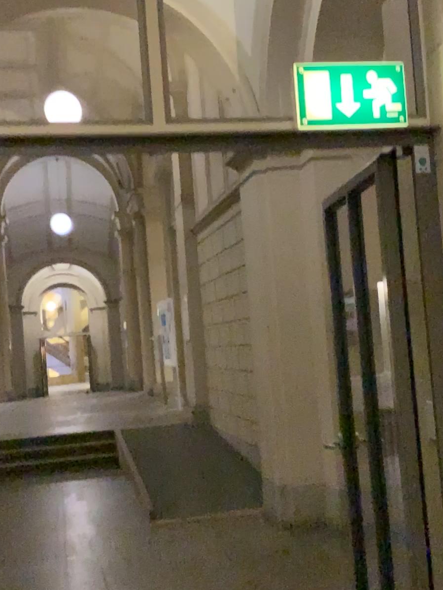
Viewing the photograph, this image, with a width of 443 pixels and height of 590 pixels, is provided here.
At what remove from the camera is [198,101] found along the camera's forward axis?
2.48 m

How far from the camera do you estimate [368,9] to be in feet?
10.4

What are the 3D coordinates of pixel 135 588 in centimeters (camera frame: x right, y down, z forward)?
(-51, 175, 467)

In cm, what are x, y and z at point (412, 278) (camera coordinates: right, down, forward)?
(63, -5, 262)

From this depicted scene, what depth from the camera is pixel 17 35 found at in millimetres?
2398

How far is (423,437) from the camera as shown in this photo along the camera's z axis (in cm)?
259

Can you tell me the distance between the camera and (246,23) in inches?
99.3

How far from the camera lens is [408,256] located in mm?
2632

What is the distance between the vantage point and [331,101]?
250cm

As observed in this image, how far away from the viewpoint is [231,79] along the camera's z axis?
251 cm

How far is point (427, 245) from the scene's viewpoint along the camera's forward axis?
8.46 ft

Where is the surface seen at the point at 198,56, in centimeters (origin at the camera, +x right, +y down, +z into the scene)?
(-7, -75, 250)
